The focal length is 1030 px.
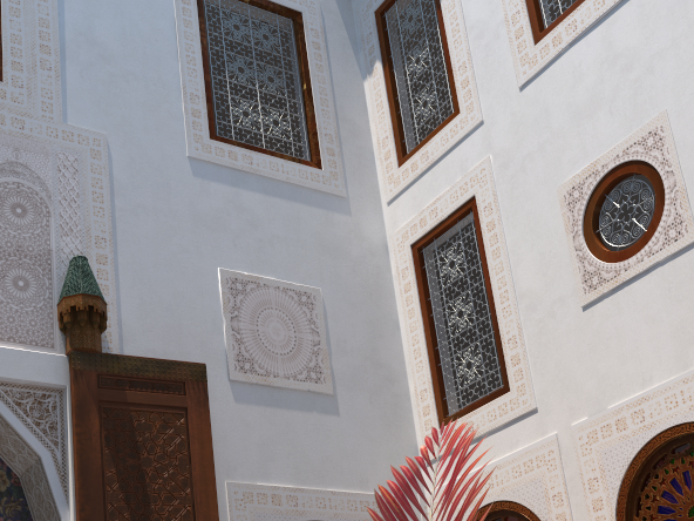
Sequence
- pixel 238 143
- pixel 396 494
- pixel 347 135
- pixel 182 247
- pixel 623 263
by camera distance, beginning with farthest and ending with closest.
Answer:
1. pixel 347 135
2. pixel 238 143
3. pixel 182 247
4. pixel 623 263
5. pixel 396 494

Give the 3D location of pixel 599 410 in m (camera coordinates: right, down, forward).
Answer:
(0.98, 0.58, 4.07)

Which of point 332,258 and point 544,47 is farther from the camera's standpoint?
point 332,258

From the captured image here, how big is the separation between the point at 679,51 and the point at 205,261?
81.0 inches

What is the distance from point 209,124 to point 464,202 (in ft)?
4.14

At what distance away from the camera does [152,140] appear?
191 inches

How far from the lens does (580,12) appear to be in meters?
4.64

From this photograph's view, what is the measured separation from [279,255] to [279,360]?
56 cm

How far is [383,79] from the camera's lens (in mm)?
5752

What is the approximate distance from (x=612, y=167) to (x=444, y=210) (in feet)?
3.26

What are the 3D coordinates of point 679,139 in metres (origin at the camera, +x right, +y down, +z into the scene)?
(1.21, -0.42, 4.07)

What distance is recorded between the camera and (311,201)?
526cm

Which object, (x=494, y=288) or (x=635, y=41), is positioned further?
(x=494, y=288)

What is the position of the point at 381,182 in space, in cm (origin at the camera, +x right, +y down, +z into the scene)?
(17, -39, 560)

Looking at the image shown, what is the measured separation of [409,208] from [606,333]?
4.93 feet

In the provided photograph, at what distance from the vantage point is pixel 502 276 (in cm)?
468

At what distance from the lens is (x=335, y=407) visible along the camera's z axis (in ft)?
15.5

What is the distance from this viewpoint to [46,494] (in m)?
3.77

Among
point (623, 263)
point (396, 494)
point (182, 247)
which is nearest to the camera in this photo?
point (396, 494)

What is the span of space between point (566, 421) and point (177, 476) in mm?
1581

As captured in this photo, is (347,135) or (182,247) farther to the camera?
(347,135)

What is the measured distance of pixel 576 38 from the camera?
4.63 metres

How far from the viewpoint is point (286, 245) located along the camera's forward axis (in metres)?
5.02
